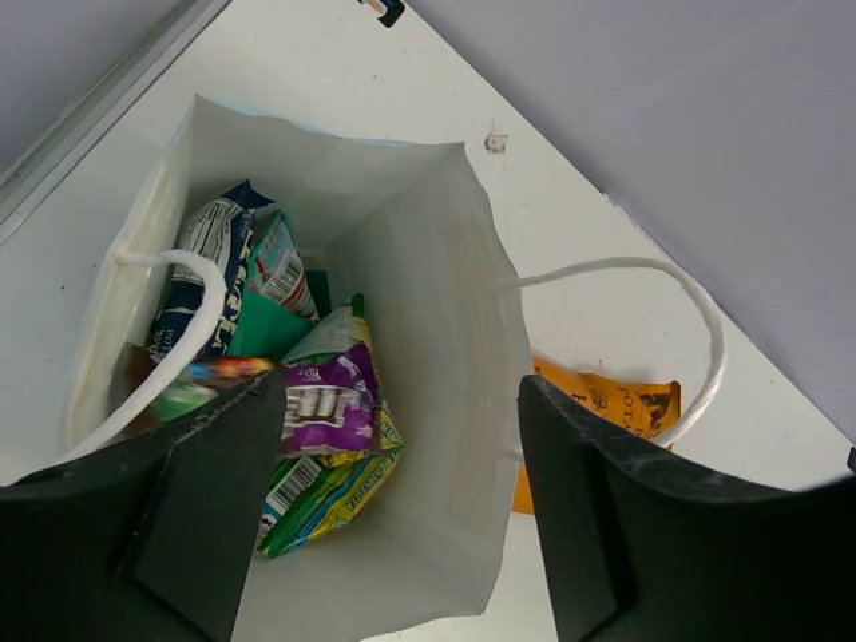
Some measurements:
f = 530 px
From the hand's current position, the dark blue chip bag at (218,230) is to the left.
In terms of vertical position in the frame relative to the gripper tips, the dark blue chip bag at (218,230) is further up.
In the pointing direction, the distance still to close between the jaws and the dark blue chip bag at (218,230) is 12.7 centimeters.
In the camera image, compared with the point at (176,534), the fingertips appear higher.
